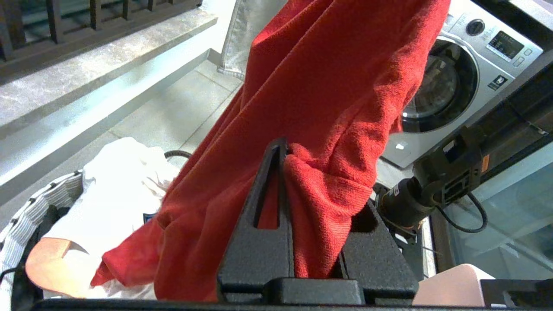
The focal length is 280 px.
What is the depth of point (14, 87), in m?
0.671
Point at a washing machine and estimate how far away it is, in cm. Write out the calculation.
Location: (482, 53)
Endpoints: (402, 167), (500, 21)
Size in the image = √((500 - 402)² + (167 - 21)²) = 176 px
Real size ≈ 77.9 cm
Depth = focal length × real size / size in the image = 280 × 77.9 / 176 = 123.9 cm
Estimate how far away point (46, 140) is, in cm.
79.4
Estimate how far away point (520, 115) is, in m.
0.405
